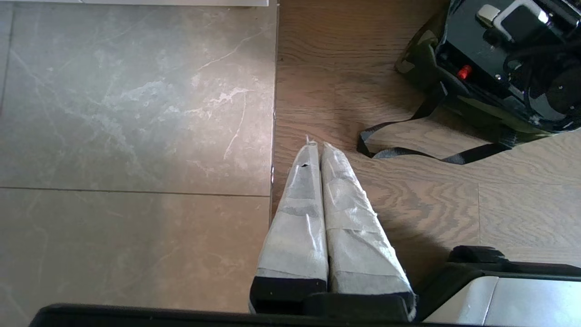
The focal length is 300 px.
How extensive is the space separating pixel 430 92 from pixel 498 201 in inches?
11.05

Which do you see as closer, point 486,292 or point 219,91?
point 486,292

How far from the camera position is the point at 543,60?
0.49 m

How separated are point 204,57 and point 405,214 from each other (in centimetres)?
56.1

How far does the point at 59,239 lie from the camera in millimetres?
626

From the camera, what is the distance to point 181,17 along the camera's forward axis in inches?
26.48

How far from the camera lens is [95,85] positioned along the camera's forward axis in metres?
0.65

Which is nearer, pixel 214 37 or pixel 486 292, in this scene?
pixel 486 292

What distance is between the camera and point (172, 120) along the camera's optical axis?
64.2 cm

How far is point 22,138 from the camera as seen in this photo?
64.8 centimetres

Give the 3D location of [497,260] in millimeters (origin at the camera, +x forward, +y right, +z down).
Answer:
(491, 341, 156)

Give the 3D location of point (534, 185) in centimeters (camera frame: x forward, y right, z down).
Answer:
(62.6, 51.6, 3.7)

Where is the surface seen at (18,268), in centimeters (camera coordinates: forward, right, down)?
(62.6, -59.8, 21.8)

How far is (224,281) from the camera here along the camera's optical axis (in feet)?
1.97

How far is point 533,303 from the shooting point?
359 millimetres

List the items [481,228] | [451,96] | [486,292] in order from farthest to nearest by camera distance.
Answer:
[481,228] > [451,96] > [486,292]

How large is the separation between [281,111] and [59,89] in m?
0.51

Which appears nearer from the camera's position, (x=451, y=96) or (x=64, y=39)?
(x=451, y=96)

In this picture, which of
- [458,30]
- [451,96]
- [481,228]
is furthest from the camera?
[481,228]

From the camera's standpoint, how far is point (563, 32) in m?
0.48

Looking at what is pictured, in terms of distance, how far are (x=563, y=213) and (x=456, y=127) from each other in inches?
11.17

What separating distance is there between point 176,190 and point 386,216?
45.0cm

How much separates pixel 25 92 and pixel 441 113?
93.9cm
